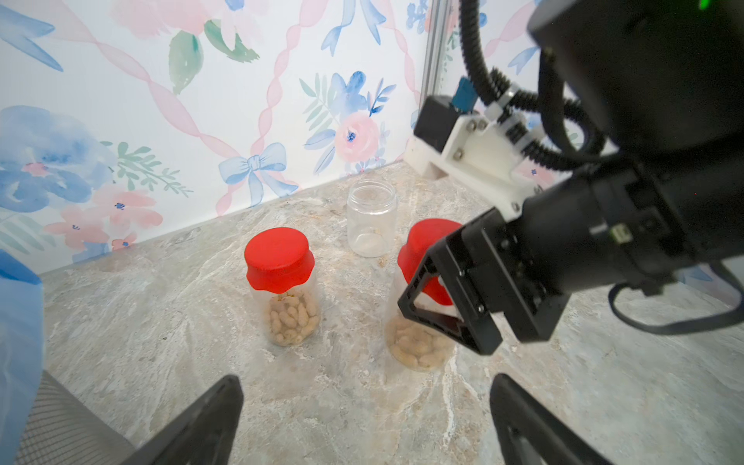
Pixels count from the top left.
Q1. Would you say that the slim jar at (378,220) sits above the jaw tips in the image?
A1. Yes

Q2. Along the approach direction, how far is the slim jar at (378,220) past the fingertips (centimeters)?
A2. 31.1 centimeters

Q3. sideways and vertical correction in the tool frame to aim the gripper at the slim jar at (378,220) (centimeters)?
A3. Right: 1.8 centimeters, down: 7.4 centimeters

